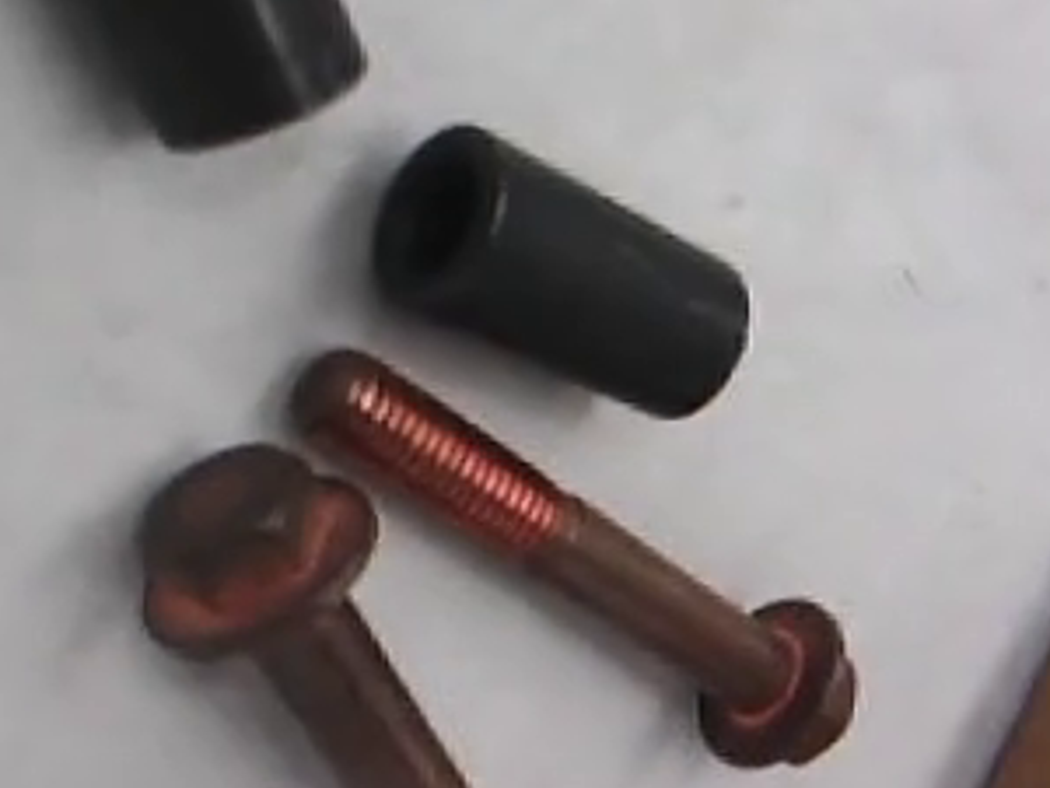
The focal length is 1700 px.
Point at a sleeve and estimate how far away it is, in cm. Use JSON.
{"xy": [558, 264], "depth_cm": 15.5}
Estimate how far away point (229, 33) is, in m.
0.13
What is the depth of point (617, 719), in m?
0.19
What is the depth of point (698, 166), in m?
0.18
